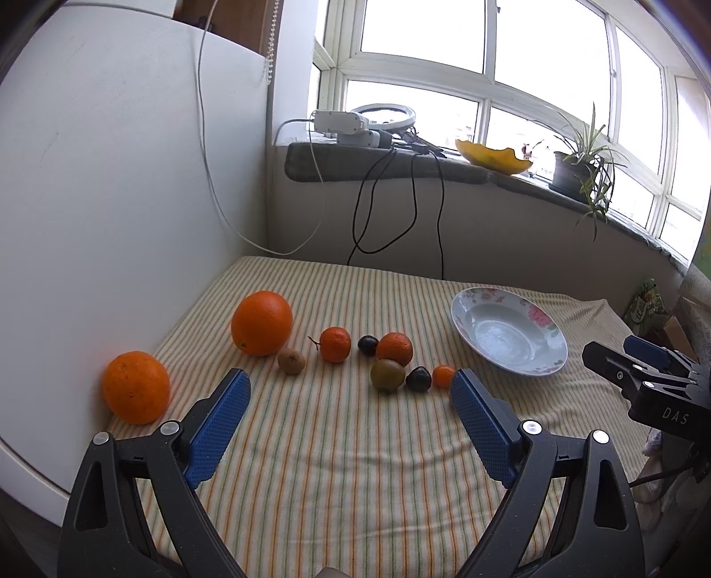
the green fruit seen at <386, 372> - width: 3 cm
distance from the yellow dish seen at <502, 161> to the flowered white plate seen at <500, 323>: 35 cm
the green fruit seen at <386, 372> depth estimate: 25 cm
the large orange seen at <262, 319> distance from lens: 26 cm
